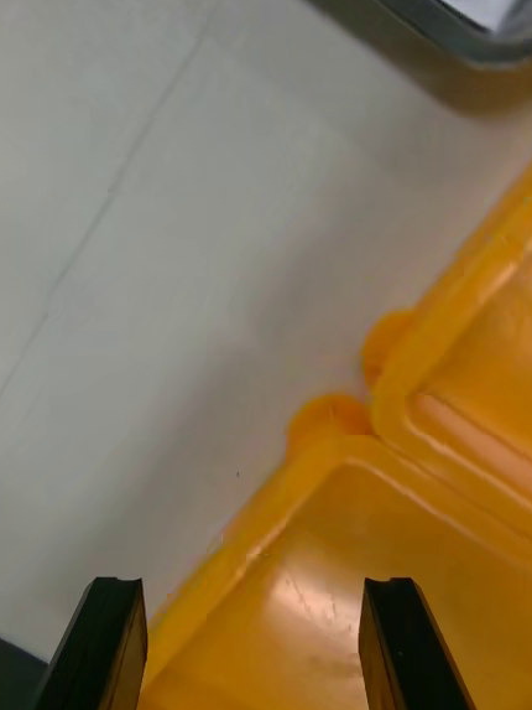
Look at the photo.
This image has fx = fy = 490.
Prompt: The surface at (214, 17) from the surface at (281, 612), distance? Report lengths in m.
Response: Around 0.345 m.

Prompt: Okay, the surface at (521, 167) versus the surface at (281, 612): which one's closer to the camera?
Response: The surface at (521, 167).

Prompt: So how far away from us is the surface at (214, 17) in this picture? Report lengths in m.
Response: Around 0.221 m.

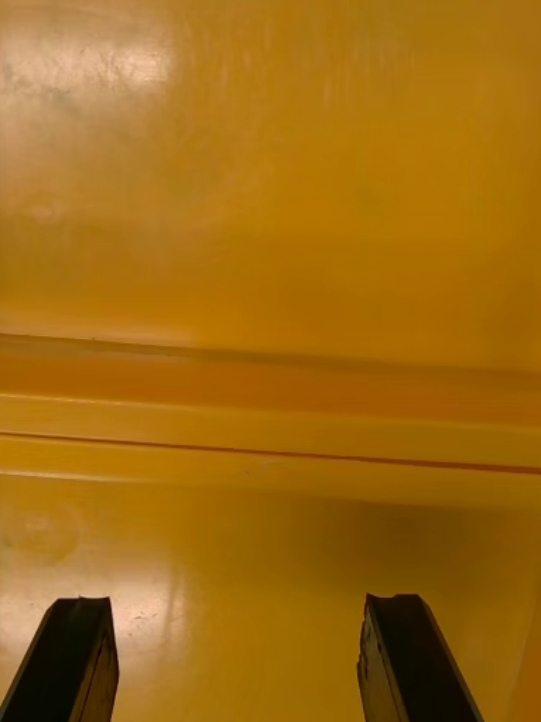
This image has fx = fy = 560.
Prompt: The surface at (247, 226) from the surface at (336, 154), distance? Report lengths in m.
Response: Around 0.048 m.

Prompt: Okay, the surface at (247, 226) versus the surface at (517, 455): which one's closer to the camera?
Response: The surface at (517, 455).

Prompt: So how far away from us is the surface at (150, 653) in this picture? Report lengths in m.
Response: Around 0.285 m.

